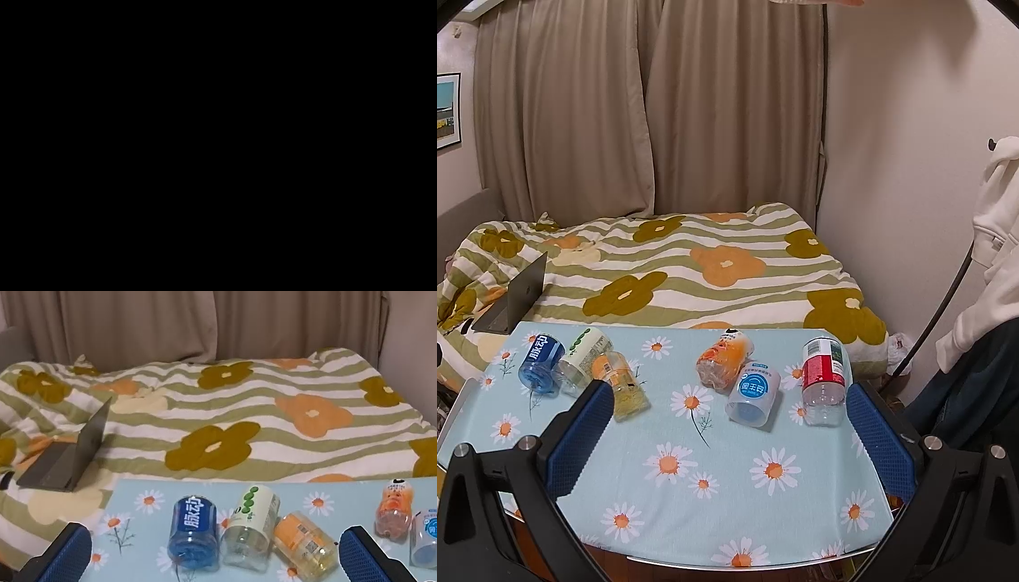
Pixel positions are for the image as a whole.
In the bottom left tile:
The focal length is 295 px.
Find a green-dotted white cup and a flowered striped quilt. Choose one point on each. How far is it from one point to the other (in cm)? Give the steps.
Green-dotted white cup: pixel (249, 534), depth ≈ 36.4 cm
Flowered striped quilt: pixel (219, 417), depth ≈ 106.0 cm
Gap in the image plane ≈ 21.2 cm
Depth gap = 106.0 − 36.4 = 69.6 cm
Distance = √(gap in the image plane² + depth gap²) = √(21.2² + 69.6²) = 72.8 cm
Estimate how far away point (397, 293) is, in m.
1.175
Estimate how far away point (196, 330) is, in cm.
146.1
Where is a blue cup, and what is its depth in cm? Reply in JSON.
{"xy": [194, 538], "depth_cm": 35.6}
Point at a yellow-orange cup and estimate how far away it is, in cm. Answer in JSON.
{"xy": [305, 547], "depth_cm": 33.8}
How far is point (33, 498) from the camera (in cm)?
74.7
